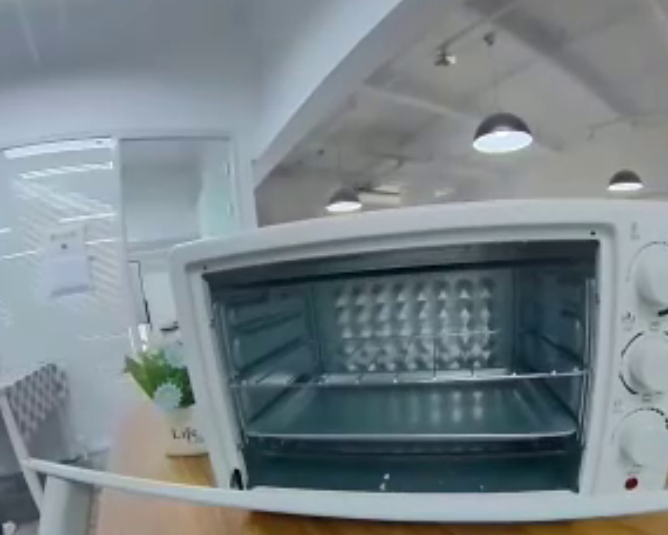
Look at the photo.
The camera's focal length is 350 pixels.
<question>Where in the image do you see the oven, and how far from the camera (in m)?</question>
<answer>column 430, row 348, 0.48 m</answer>
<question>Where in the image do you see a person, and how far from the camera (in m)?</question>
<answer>This photo doesn't show any person.</answer>
